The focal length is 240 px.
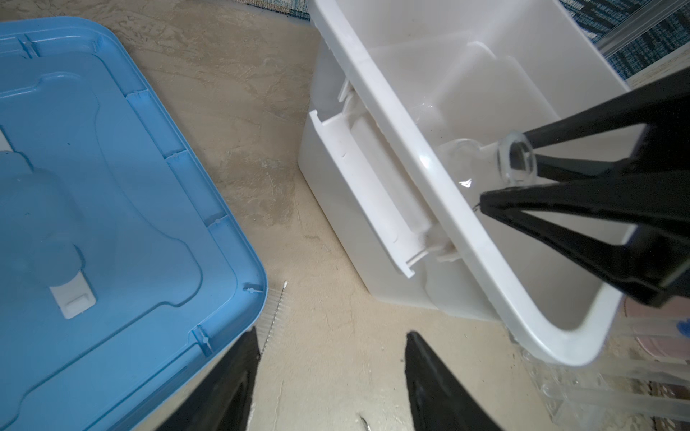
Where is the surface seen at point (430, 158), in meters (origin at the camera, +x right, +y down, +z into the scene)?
(0.047, -0.022, 0.114)

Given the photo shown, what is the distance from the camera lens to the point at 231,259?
0.748 ft

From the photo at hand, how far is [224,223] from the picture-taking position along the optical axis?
0.233 m

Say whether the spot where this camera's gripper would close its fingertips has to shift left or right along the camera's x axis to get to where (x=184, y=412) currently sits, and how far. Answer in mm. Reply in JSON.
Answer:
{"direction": "left", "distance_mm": 34}

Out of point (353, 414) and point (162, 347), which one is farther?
point (353, 414)

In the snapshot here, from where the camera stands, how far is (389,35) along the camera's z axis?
0.206 m

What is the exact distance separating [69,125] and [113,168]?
5.6 cm

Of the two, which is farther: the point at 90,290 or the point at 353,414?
the point at 353,414

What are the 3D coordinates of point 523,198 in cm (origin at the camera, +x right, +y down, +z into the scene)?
(9.4, -0.5, 11.8)

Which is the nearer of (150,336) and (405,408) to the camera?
(150,336)

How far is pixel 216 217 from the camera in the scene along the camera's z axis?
0.767ft

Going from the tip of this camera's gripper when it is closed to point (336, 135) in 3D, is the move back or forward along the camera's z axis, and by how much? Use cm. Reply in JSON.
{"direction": "forward", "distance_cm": 4.1}

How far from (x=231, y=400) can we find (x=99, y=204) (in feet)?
0.744

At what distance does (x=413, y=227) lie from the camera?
12.9 centimetres

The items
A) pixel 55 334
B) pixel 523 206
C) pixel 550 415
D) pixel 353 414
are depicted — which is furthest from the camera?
pixel 550 415

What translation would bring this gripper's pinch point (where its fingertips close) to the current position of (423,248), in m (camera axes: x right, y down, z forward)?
(0.051, -0.031, 0.036)

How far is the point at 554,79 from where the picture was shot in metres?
0.264

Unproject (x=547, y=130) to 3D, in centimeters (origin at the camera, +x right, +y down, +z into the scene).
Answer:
(11.7, -3.9, 13.0)

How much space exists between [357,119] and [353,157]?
22 mm

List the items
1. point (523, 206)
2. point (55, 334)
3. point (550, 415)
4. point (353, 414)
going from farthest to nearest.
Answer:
point (550, 415) > point (353, 414) > point (55, 334) > point (523, 206)

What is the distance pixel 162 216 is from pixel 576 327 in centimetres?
29.2

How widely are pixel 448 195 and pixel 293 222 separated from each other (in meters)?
0.181

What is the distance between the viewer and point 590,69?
0.796ft

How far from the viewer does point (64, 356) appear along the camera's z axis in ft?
0.556

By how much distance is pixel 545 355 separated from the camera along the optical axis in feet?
0.338

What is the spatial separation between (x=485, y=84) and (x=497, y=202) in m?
0.267

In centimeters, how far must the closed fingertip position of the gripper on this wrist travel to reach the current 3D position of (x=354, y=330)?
17.0
